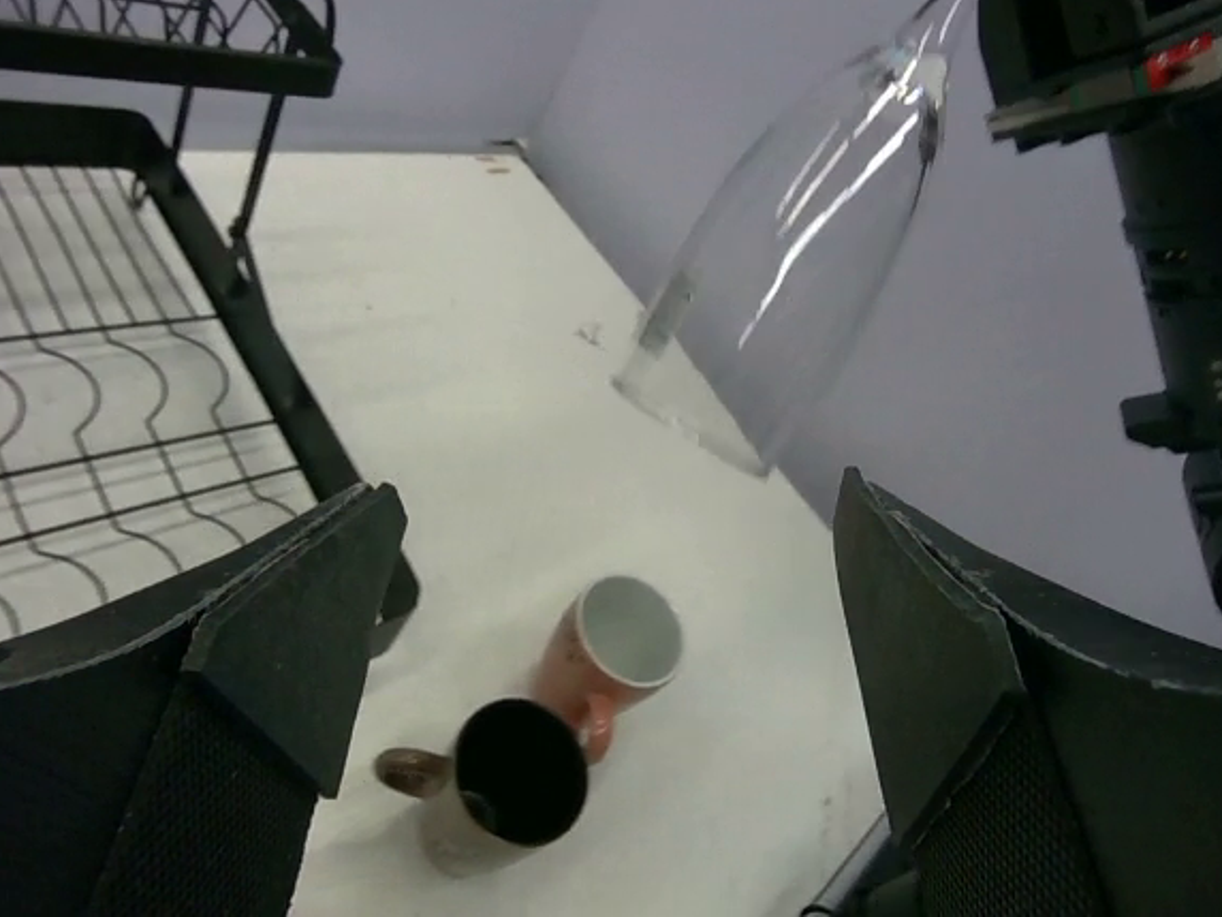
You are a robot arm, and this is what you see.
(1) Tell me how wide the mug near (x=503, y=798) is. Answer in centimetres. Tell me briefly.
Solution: About 8.1 cm, judging by the image.
